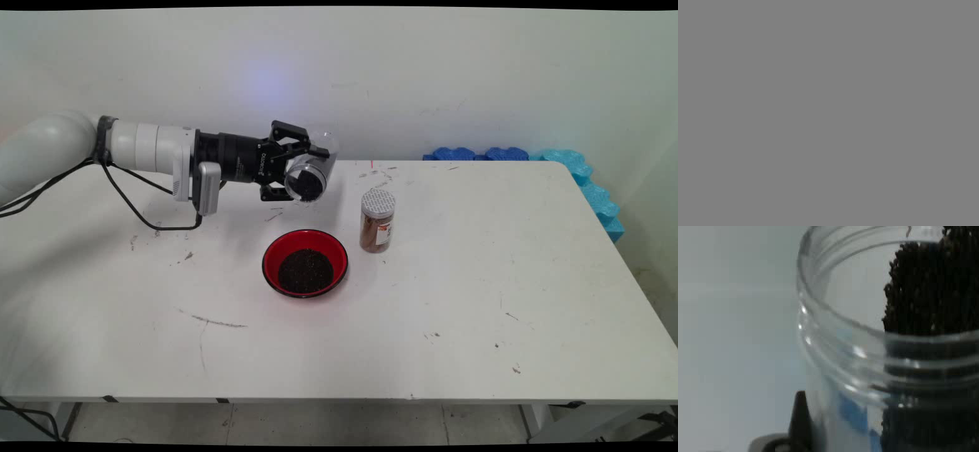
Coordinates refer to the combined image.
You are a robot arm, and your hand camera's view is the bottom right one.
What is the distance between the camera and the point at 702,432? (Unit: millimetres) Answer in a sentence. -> The point at 702,432 has a depth from the camera of 803 mm.
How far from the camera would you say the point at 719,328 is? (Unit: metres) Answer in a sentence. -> From where the picture was taken, the point at 719,328 is about 0.978 m away.
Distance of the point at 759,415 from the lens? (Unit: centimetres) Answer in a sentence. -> The point at 759,415 has a depth from the camera of 85.3 cm.
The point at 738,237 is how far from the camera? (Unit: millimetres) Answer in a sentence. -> The distance from the camera to the point at 738,237 is 934 mm.
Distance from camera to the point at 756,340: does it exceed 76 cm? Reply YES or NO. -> YES
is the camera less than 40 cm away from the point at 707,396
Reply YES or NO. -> NO
